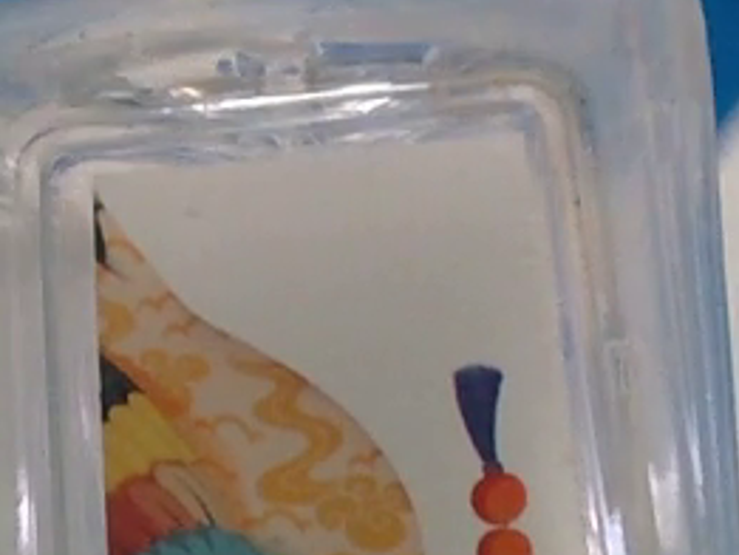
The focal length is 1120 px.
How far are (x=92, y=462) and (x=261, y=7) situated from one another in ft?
0.104

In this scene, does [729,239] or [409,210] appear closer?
[409,210]

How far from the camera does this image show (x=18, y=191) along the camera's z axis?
73mm

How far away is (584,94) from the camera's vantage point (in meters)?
0.075

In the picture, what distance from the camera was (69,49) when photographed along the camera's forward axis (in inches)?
2.89

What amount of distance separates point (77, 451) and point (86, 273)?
0.038 feet

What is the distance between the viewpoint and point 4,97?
73mm

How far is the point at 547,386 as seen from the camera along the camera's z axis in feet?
0.240

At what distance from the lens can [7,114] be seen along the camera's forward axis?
0.073 m

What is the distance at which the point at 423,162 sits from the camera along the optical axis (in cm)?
7.5

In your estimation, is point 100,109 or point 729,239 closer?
point 100,109

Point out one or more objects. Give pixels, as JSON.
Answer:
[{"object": "clear bottle", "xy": [327, 451]}]

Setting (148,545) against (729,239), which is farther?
(729,239)

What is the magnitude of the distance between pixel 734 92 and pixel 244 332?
0.714 m

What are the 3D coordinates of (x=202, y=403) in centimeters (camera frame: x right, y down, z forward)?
(-1.1, 0.8, 7.2)

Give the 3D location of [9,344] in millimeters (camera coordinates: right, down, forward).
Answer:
(-23, 4, 71)

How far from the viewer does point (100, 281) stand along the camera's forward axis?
0.073 m

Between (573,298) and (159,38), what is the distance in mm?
32
